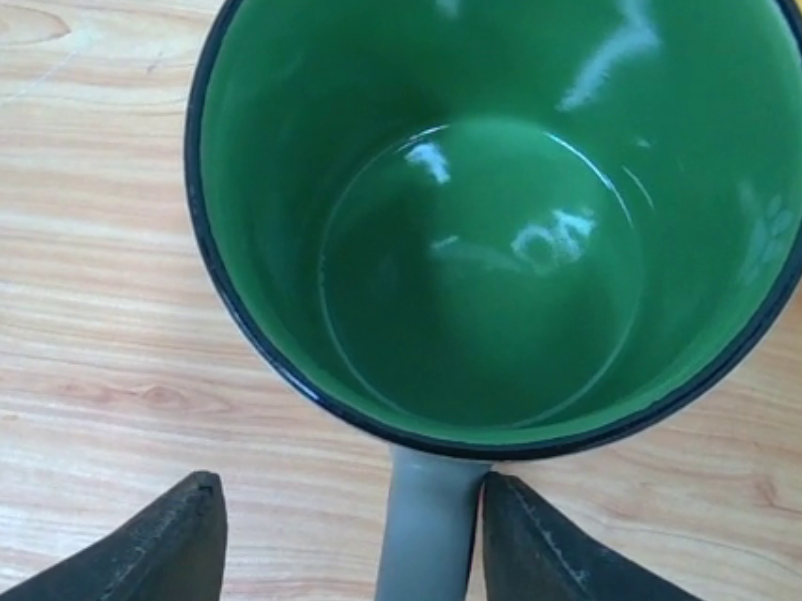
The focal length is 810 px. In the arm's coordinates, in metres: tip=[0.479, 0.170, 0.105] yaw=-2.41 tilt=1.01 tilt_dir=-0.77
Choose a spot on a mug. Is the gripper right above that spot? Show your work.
Mug: pixel (508, 132)
Spot straight below the gripper: (368, 494)
Gap right in the image ≈ 0.038 m
Gap up in the image ≈ 0.079 m
Image right, in the arm's axes = (cos(yaw), sin(yaw)) = (cos(-2.41), sin(-2.41)) = (-0.744, -0.668)
Image up, in the arm's axes = (-sin(yaw), cos(yaw)) = (0.668, -0.744)
Move = gap right · image right + gap up · image up = 0.038 · (-0.744, -0.668) + 0.079 · (0.668, -0.744) = (0.025, -0.084) m
New position = tip + move = (0.479, 0.170) + (0.025, -0.084) = (0.504, 0.086) m
Distance to move = √(0.025² + (-0.084)²) = 0.088 m
Lined up (within 0.02 m)? 0.088 ≥ 0.02, so no
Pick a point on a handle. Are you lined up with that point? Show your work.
Handle: pixel (434, 489)
Spot straight below the gripper: (368, 494)
Gap right in the image ≈ 0.021 m
Gap up in the image ≈ 0.001 m
Image right, in the arm's axes = (cos(yaw), sin(yaw)) = (cos(-2.41), sin(-2.41)) = (-0.744, -0.668)
Image up, in the arm's axes = (-sin(yaw), cos(yaw)) = (0.668, -0.744)
Move = gap right · image right + gap up · image up = 0.021 · (-0.744, -0.668) + 0.001 · (0.668, -0.744) = (-0.015, -0.015) m
New position = tip + move = (0.479, 0.170) + (-0.015, -0.015) = (0.464, 0.155) m
Distance to move = √((-0.015)² + (-0.015)²) = 0.021 m
Lined up (within 0.02 m)? 0.021 ≥ 0.02, so no
